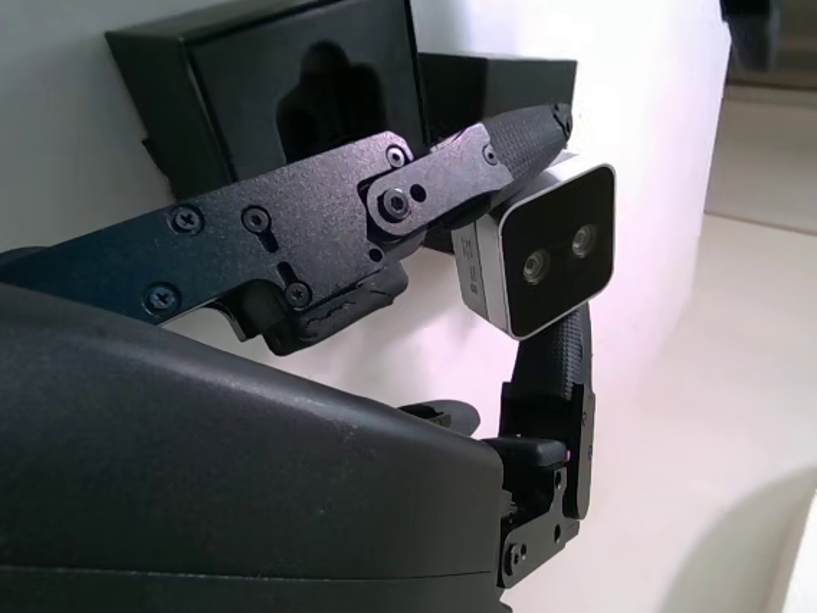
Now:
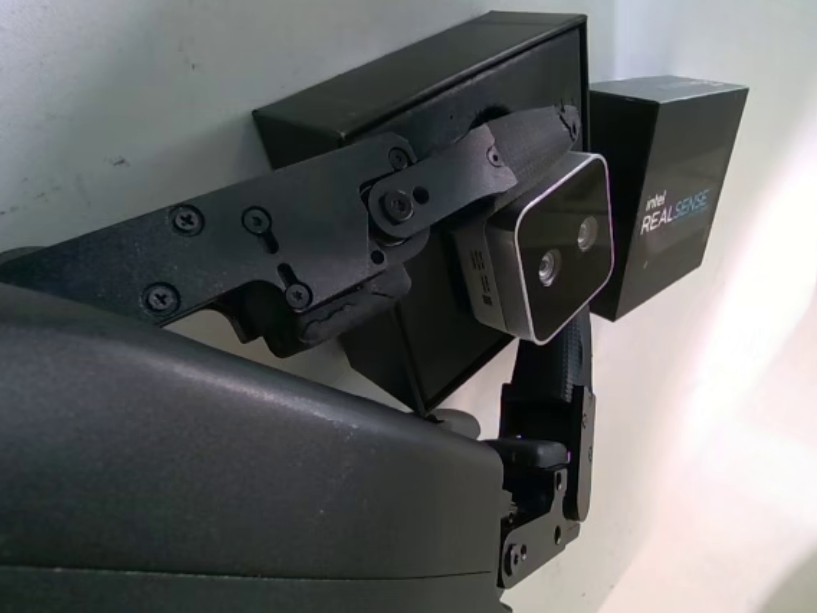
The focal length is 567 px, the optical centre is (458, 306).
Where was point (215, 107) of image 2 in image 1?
[66, 31]
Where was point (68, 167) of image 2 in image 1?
out of view
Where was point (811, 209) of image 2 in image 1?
[674, 201]
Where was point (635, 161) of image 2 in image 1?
[477, 116]
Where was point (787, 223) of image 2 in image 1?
[652, 212]
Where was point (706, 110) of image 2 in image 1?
[538, 76]
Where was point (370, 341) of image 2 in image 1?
hidden
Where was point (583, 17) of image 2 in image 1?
out of view
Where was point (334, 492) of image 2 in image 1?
on the gripper
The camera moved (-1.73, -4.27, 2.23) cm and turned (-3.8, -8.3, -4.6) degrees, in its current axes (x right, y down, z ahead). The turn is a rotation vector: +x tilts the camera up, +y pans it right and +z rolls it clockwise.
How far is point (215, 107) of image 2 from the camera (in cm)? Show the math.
In image 1: (66, 31)
Lens distortion: small
Without the rotation = (66, 31) rotated by (3.8, 8.3, 4.6) degrees = (189, -18)
Shift in y = -18 - 107 = -125 px
Pixels from centre = -18 - 306 = -324 px
Depth = (focal length · move down - pixels from centre · move ahead) / shift = (567 · (-4.27) - (-324) · 2.23) / (-125) = (-2421.09 - (-722.52)) / (-125) = -1698.57 / (-125) = 13.6 cm
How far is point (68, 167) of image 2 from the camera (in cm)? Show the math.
In image 1: out of view, so can't triangulate
Estimated depth ≈ 11.7 cm
